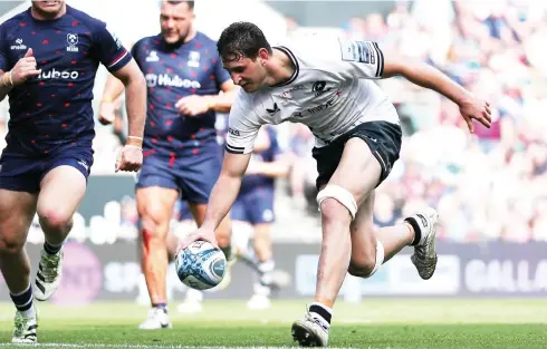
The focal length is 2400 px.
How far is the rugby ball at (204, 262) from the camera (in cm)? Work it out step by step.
Endpoints: (175, 265), (226, 265)
Real size ≈ 30.4 cm
Size in the image = 226 - 175 = 51 px
Distance from the camera = focal length · real size / size in the image = 2400 · 30.4 / 51 = 1430.6 cm
